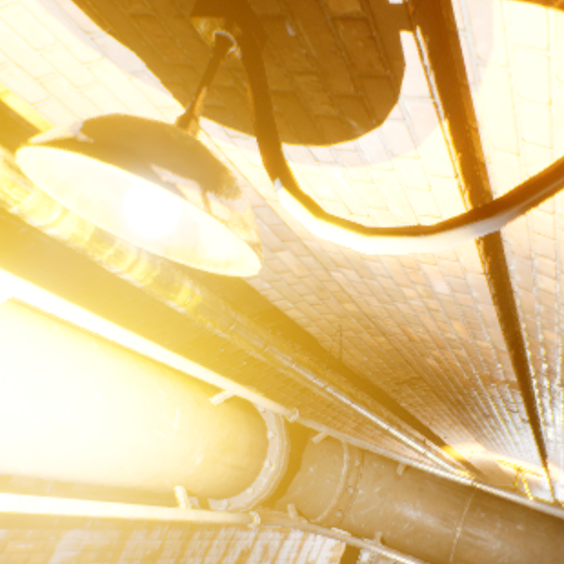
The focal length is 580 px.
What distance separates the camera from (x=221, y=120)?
183 cm

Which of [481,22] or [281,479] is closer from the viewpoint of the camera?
[481,22]

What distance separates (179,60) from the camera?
5.34ft

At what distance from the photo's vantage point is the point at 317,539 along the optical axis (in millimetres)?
7885

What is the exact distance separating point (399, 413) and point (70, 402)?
5074 millimetres

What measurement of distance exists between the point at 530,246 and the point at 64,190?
143 centimetres

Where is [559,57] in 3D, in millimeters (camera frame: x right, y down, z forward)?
(542, -425, 1149)

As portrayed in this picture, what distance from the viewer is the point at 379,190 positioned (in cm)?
182

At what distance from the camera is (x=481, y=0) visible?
1.16 metres

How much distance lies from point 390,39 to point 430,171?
462mm

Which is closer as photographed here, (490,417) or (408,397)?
(490,417)

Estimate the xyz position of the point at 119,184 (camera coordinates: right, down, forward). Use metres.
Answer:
(-0.35, -0.20, 1.39)

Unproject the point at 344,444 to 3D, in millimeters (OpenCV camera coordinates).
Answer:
(355, 912, 3108)

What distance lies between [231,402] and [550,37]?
1778 mm

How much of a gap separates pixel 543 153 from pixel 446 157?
0.24 meters

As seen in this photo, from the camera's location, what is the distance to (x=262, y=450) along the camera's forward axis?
8.24 feet

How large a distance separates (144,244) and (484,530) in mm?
2297

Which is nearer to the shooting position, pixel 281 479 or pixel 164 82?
pixel 164 82

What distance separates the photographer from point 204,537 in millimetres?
5556

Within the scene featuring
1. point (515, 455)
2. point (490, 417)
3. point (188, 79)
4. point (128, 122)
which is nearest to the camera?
point (128, 122)

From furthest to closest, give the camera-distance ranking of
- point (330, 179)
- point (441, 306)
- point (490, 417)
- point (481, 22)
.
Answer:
point (490, 417) > point (441, 306) > point (330, 179) > point (481, 22)

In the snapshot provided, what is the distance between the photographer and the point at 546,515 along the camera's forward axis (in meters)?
2.77

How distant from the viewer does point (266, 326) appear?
12.5ft
